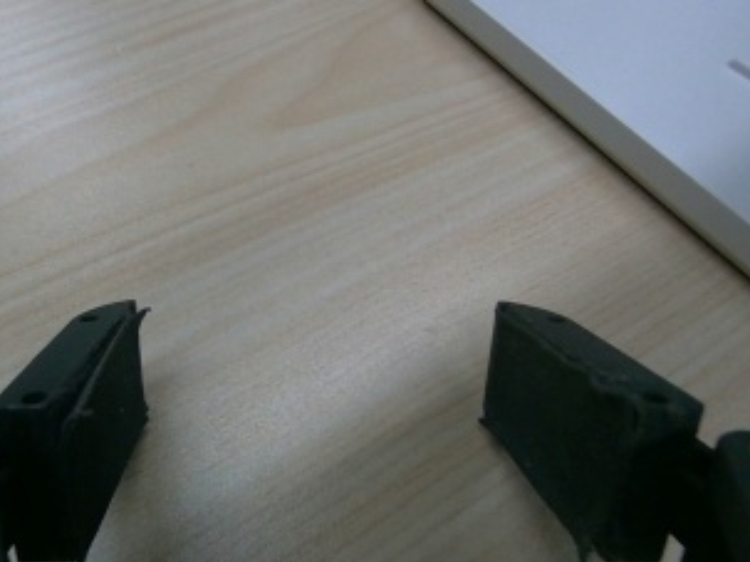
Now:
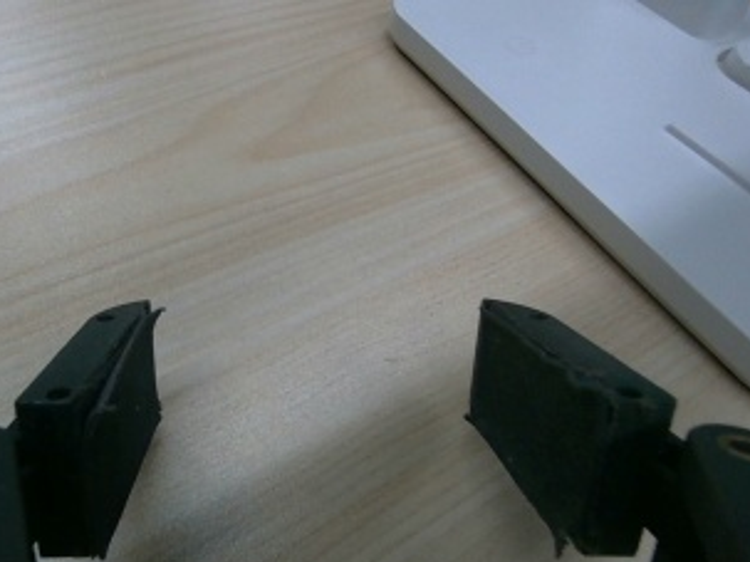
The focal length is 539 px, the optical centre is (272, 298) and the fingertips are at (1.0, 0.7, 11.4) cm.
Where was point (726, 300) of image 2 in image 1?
out of view
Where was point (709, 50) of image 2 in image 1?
out of view
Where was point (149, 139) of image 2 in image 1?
[169, 113]
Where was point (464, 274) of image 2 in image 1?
[505, 235]
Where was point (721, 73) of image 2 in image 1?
out of view
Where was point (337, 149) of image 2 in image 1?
[365, 112]
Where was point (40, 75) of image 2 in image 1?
[56, 55]
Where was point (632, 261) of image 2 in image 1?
[692, 212]
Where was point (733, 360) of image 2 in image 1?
out of view
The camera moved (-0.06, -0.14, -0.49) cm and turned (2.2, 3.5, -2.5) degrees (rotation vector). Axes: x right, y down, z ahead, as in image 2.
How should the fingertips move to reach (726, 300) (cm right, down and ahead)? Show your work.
In image 1: out of view, so can't triangulate
Estimated depth ≈ 12.1 cm
Right of the camera = (x − centre x) × depth / focal length = (726 − 272) × 12.1 / 539 = 10.2 cm
Down from the camera = (y − centre y) × depth / focal length = (300 − 298) × 12.1 / 539 = 0.0 cm
From the fingertips = (right, down, depth) − fingertips = (10.2, 0.0, 12.1) − (1.0, 0.7, 11.4) = (9.2, -0.7, 0.7) cm
Between the fingers? no
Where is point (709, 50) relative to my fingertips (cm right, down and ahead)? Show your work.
In image 1: out of view, so can't triangulate
Estimated depth ≈ 17.1 cm
Right of the camera = (x − centre x) × depth / focal length = (709 − 272) × 17.1 / 539 = 13.9 cm
Down from the camera = (y − centre y) × depth / focal length = (50 − 298) × 17.1 / 539 = -7.9 cm
From the fingertips = (right, down, depth) − fingertips = (13.9, -7.9, 17.1) − (1.0, 0.7, 11.4) = (12.9, -8.6, 5.7) cm
Between the fingers? no
